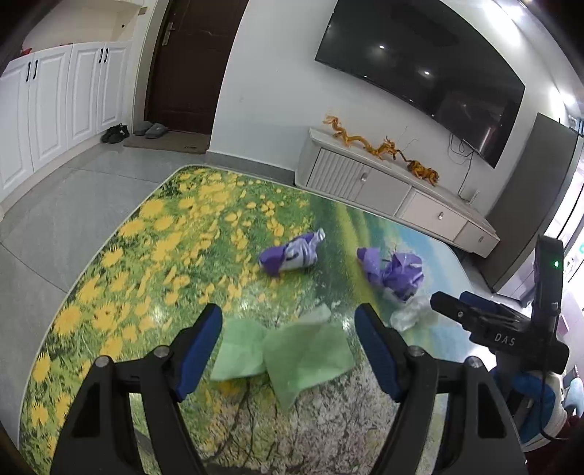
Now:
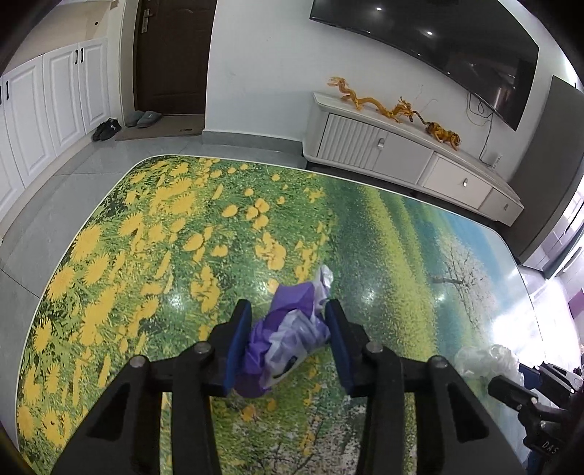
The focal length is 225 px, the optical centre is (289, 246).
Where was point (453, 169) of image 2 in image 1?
[430, 203]
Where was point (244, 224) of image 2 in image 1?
[260, 212]
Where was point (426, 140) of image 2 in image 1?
[405, 176]
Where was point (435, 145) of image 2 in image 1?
[413, 181]
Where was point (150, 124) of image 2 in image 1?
[157, 136]
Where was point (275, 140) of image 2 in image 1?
[270, 167]
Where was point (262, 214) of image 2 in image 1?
[270, 209]
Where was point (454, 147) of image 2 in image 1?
[433, 183]
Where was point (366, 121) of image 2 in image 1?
[352, 157]
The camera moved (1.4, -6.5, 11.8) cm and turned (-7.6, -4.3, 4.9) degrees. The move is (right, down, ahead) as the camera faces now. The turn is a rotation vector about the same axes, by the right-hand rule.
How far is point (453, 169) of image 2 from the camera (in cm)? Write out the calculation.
Match in image 1: (430, 203)
Lens distortion: too large to triangulate
Depth by eye ≈ 95.6 cm
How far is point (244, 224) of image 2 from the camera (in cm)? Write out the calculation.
Match in image 1: (260, 212)
Lens distortion: small
Without the rotation = (260, 212) rotated by (7.6, 4.3, -4.9) degrees = (272, 183)
Disparity in y = 183 − 224 = -41 px
Pixels from centre = 183 − 246 = -63 px
Depth = (focal length × move down − pixels from centre × move ahead) ÷ disparity = (225 × (-6.5) − (-63) × 11.8) ÷ (-41) = (-1462.5 − (-743.4)) ÷ (-41) = -719.1 ÷ (-41) = 17.5 cm
